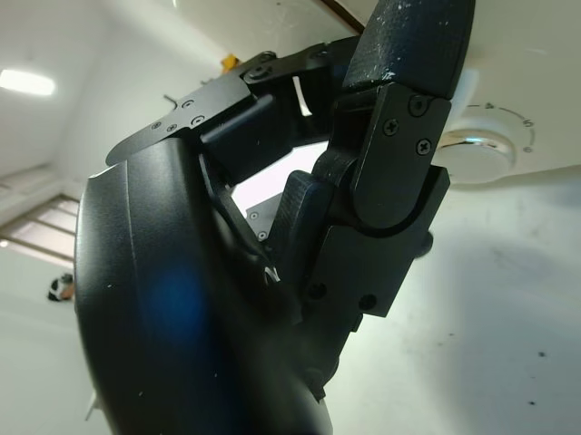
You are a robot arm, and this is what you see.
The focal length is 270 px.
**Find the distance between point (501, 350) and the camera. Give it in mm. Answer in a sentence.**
The camera sees point (501, 350) at a depth of 91 millimetres.

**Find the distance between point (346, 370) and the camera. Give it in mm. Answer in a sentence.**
The camera sees point (346, 370) at a depth of 142 millimetres.

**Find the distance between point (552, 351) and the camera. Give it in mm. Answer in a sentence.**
The camera sees point (552, 351) at a depth of 80 millimetres.

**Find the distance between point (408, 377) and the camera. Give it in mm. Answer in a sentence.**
The camera sees point (408, 377) at a depth of 114 millimetres.

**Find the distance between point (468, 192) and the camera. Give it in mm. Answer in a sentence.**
The camera sees point (468, 192) at a depth of 119 millimetres.

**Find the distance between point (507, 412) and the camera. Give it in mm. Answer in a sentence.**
The camera sees point (507, 412) at a depth of 83 millimetres.

